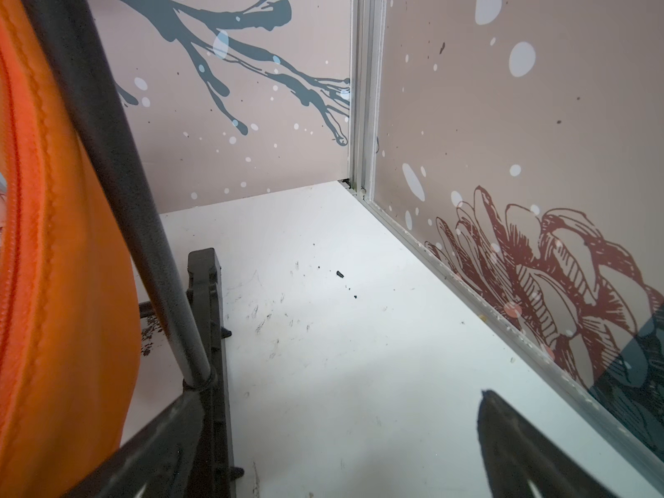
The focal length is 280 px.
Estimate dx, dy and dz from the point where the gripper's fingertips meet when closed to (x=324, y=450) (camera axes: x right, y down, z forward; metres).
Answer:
(-0.007, 0.073, 0.088)

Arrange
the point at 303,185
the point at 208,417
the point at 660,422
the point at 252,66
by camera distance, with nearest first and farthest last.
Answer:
1. the point at 208,417
2. the point at 660,422
3. the point at 252,66
4. the point at 303,185

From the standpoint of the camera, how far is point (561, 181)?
220mm

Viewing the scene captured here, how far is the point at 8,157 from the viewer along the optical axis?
7.7 cm

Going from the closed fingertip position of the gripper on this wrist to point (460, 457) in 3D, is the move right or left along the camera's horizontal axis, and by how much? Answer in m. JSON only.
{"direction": "right", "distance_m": 0.080}

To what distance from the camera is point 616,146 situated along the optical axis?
182 mm

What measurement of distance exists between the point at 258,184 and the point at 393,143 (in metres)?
0.240

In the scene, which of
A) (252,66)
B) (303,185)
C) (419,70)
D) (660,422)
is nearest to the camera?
(660,422)

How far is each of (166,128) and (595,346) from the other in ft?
1.809

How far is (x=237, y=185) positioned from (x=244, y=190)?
0.015 m

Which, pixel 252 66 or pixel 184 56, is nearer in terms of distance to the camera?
pixel 184 56

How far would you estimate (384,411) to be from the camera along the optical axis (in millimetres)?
202

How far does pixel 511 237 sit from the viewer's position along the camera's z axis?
27.9cm

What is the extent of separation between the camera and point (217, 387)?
19.9 cm

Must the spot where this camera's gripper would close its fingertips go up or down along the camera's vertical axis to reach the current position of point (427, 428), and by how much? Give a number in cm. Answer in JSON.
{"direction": "down", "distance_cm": 6.6}

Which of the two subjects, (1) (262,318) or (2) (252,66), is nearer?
(1) (262,318)

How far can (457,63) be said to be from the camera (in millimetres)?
285

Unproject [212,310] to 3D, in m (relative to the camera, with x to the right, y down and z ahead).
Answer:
(-0.106, 0.051, 0.252)

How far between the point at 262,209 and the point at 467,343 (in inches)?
12.80

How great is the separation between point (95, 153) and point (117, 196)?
0.017 meters

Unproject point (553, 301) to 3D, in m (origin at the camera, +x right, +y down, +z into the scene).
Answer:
(0.209, 0.046, 0.258)

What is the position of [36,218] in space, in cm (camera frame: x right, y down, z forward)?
(-7.7, -0.7, 7.5)

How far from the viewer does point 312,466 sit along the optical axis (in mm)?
177

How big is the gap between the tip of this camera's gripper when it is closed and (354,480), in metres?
0.112

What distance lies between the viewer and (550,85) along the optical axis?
0.208m

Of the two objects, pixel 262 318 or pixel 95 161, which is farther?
pixel 262 318

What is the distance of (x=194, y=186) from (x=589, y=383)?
0.545 metres
